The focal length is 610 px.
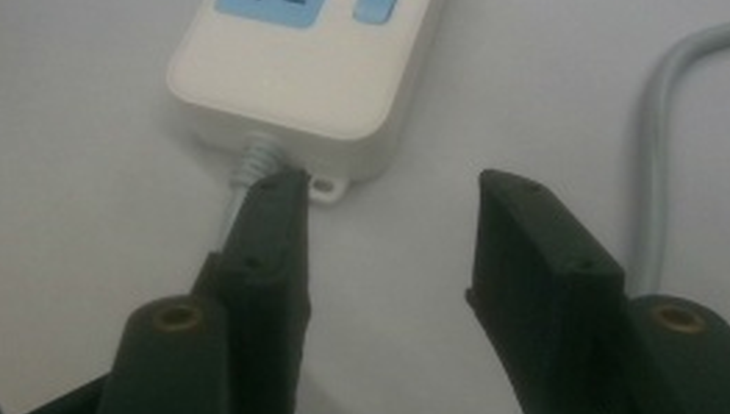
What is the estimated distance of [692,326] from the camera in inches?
2.74

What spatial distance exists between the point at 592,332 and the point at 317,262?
11.6 cm

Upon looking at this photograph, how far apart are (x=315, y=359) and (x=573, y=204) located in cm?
9.0

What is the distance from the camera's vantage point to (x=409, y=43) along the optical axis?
0.584ft

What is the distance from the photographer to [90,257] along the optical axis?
0.19 meters

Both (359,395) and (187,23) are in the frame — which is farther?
(187,23)

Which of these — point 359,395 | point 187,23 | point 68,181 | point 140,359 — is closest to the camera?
point 140,359

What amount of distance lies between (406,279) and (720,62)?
5.09 inches

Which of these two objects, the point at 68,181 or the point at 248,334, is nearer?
the point at 248,334

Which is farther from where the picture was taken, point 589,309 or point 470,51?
point 470,51

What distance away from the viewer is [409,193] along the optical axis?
19.0 centimetres

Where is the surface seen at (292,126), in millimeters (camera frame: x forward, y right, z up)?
(169, -21, 23)

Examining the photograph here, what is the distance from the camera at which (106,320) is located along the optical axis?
0.18 metres

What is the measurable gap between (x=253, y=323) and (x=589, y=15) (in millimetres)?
187

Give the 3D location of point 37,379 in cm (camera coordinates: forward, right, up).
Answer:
(17.4, -9.6, -5.0)

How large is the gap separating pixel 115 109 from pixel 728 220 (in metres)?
0.20

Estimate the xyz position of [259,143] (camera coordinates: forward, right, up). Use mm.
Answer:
(176, -31, 19)

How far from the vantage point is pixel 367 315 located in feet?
0.58

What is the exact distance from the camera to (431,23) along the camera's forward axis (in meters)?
0.20

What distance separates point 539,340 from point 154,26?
0.651 feet

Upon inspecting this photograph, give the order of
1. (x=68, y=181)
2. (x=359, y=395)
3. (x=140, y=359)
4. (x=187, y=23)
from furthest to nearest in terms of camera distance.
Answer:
(x=187, y=23), (x=68, y=181), (x=359, y=395), (x=140, y=359)

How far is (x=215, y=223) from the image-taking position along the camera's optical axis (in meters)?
0.19

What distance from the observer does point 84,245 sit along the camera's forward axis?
19.0 centimetres
